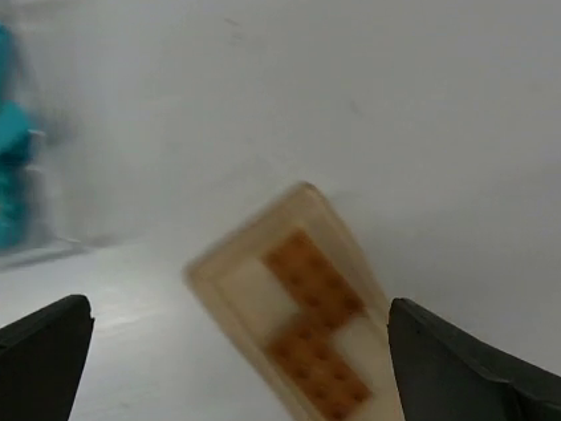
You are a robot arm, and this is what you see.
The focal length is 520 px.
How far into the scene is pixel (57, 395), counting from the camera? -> 12.4cm.
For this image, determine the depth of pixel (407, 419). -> 13.0cm.
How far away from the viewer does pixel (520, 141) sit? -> 34.5cm.
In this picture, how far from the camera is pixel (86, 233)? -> 31.3cm.
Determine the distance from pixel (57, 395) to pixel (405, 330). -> 8.9cm.
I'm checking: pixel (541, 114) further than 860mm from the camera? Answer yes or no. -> No.
